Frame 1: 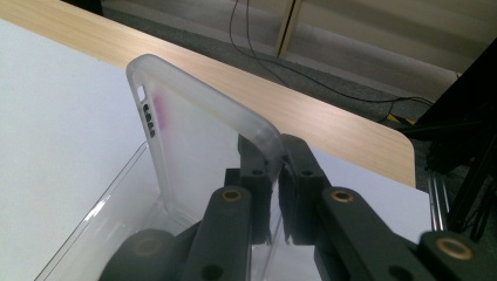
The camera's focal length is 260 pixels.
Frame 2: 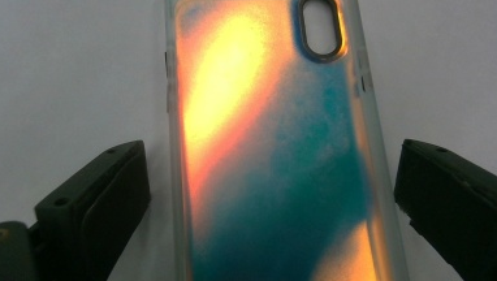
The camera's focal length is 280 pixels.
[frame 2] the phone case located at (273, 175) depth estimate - 10.4 cm
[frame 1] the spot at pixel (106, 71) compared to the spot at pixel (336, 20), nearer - the spot at pixel (106, 71)
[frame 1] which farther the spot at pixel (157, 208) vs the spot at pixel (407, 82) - the spot at pixel (407, 82)
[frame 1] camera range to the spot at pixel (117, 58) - 34.8 cm
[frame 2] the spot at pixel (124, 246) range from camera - 7.3 cm
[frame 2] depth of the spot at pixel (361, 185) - 10.6 cm
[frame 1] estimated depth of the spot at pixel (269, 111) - 33.1 cm
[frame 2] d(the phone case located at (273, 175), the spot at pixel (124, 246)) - 5.4 cm
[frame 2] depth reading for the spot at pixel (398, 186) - 8.6 cm
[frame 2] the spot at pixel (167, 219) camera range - 9.6 cm
